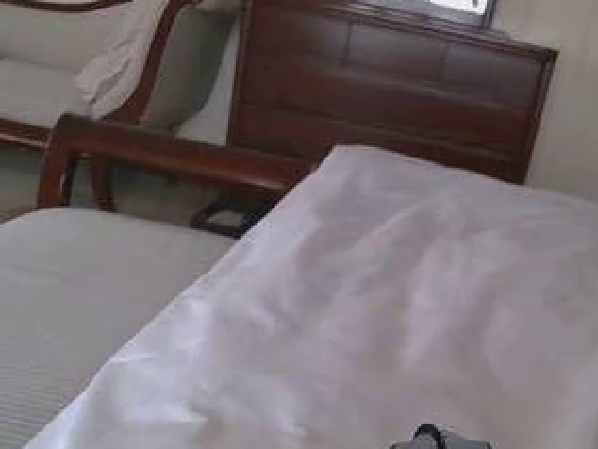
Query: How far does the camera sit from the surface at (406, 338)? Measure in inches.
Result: around 24.1 in
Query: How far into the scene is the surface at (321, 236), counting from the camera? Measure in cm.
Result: around 86.0 cm
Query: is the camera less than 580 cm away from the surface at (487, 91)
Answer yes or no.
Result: yes
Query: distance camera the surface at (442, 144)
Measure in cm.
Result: around 279.7 cm
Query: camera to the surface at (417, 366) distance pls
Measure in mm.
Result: around 567 mm
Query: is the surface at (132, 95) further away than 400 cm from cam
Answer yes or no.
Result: no
